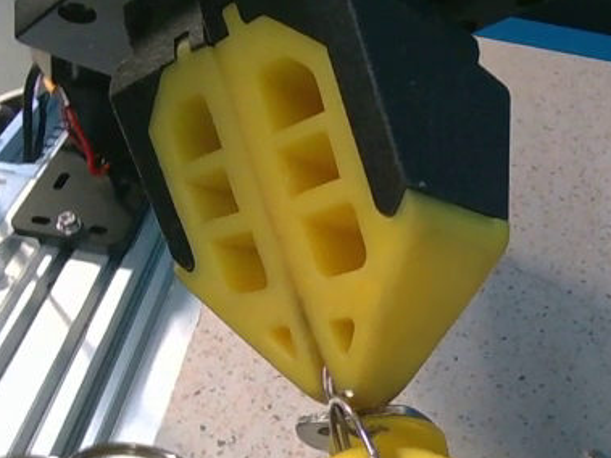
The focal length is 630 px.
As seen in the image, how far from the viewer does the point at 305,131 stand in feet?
0.31

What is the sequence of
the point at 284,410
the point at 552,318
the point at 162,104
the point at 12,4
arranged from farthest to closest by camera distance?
the point at 12,4 > the point at 552,318 > the point at 284,410 > the point at 162,104

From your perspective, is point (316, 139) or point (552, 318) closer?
point (316, 139)

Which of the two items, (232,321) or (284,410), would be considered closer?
(232,321)

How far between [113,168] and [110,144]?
0.055 feet

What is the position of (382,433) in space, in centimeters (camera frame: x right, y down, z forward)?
(1.3, 3.5, 10.7)

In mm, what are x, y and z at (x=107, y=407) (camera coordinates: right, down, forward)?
(-101, 92, 335)

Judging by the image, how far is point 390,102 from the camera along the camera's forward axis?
87 mm

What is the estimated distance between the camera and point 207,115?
0.359ft

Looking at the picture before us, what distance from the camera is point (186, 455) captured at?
31.5 cm

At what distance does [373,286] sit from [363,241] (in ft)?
0.04

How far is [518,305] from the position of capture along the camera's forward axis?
0.39 m

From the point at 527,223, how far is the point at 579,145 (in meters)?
0.12

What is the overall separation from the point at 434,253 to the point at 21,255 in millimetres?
354

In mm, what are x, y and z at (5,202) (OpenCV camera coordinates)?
(-187, -16, 422)

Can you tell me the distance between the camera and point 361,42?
8.6cm

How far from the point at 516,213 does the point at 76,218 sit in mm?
295

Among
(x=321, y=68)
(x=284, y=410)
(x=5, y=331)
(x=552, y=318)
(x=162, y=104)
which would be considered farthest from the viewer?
(x=552, y=318)

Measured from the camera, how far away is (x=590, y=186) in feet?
1.55

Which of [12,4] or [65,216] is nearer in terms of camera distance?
[65,216]

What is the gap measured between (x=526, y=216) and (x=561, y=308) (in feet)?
0.27

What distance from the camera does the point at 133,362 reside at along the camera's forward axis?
0.35 m

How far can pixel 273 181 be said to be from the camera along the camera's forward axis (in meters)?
0.10
